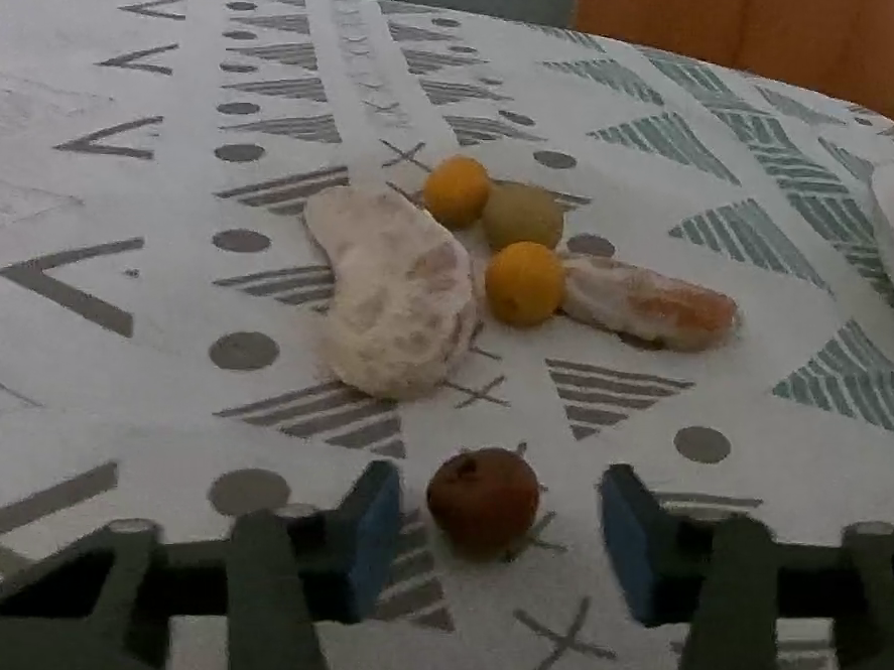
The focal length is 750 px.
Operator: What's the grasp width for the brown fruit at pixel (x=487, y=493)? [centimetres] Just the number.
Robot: 2.4
